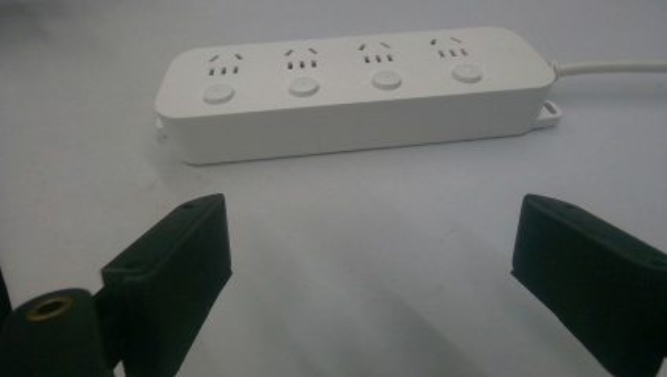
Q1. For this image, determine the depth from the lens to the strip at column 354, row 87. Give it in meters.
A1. Looks like 0.167 m.

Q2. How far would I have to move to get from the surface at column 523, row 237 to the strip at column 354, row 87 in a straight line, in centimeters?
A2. Close to 10.6 cm.

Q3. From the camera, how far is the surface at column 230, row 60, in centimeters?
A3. About 18.7 cm.

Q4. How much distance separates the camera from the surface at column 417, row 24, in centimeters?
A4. Around 27.5 cm.

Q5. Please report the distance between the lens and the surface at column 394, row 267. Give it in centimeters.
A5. It's 13.9 cm away.

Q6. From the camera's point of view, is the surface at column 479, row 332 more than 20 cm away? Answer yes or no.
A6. no

